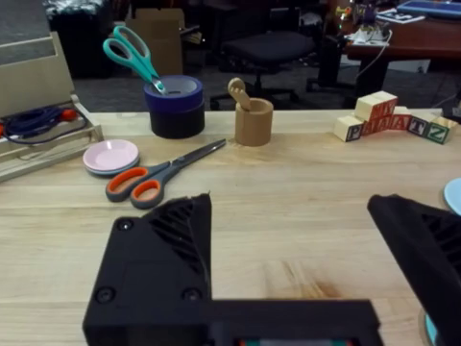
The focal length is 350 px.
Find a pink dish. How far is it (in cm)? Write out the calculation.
Location: (110, 155)
Edges: (82, 159), (138, 151)
Span in pixels = √((138 − 82)² + (159 − 151)²) = 57 px
Physical span ≈ 8.0 cm
Depth = focal length × physical span / span in pixels = 350 × 8.0 / 57 = 49.1 cm
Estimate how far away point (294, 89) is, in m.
2.872
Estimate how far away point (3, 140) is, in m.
0.499
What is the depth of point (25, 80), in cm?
54.8
